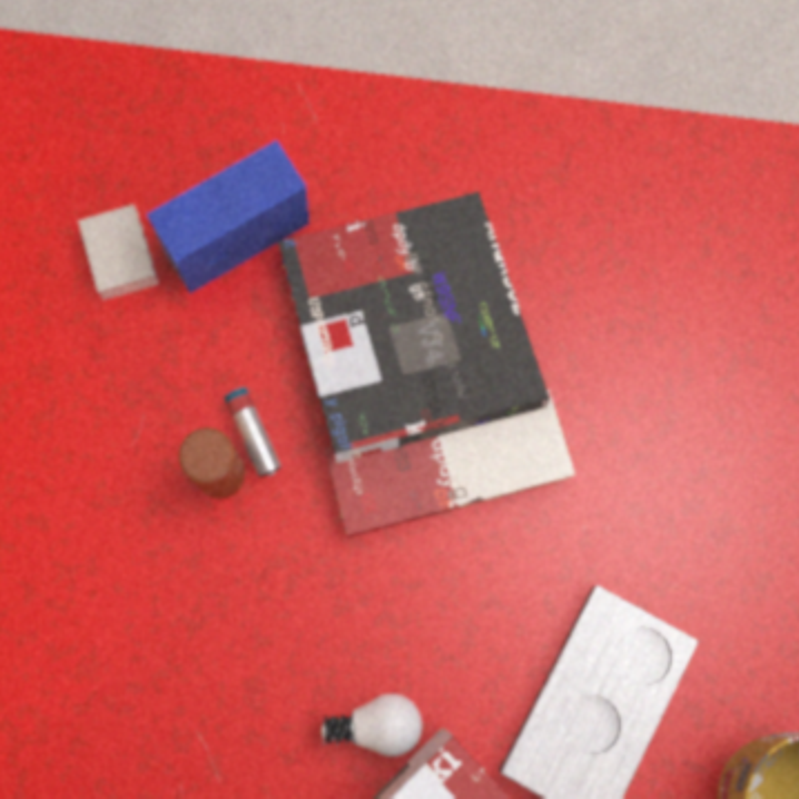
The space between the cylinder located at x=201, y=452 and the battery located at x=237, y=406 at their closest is 0.5 cm.
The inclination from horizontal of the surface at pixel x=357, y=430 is 9 degrees.
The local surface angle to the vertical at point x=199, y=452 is 90 degrees.
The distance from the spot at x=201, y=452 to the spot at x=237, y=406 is 6.9 cm.
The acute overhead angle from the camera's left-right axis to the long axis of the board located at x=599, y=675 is 61 degrees.
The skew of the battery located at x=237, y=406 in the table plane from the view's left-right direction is 65 degrees.
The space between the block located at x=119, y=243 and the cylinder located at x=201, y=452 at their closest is 10.4 cm.
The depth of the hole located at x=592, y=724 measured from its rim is 0.6 cm.
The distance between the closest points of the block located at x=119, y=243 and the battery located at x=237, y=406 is 7.9 cm.
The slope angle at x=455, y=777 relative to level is 0 degrees.
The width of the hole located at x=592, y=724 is 3.0 cm.
